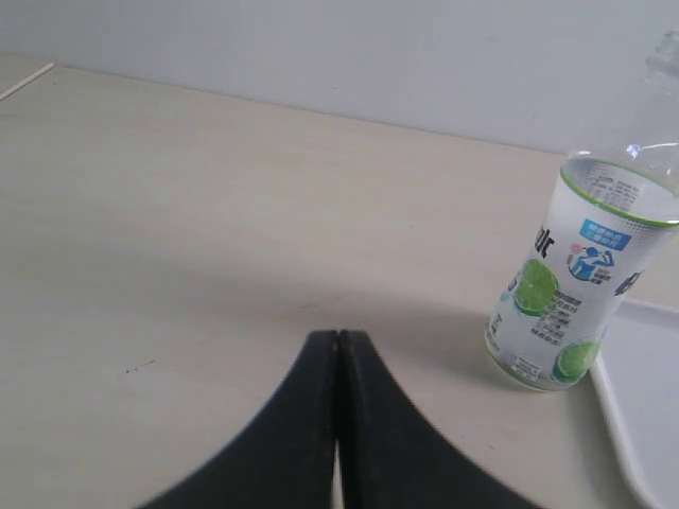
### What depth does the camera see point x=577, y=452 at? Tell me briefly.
Point x=577, y=452 sits about 32.0 cm away.

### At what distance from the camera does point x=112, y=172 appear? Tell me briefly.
49.1 cm from the camera.

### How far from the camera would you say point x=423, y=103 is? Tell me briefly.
65.7 cm, roughly.

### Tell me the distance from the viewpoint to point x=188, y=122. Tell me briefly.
59.5 cm from the camera.

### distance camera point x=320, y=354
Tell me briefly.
It's about 10.1 cm away.

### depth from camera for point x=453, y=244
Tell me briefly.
Roughly 47.8 cm from the viewpoint.

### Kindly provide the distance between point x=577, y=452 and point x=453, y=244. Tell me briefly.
~20.4 cm

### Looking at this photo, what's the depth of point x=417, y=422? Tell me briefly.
Roughly 7.7 cm from the viewpoint.

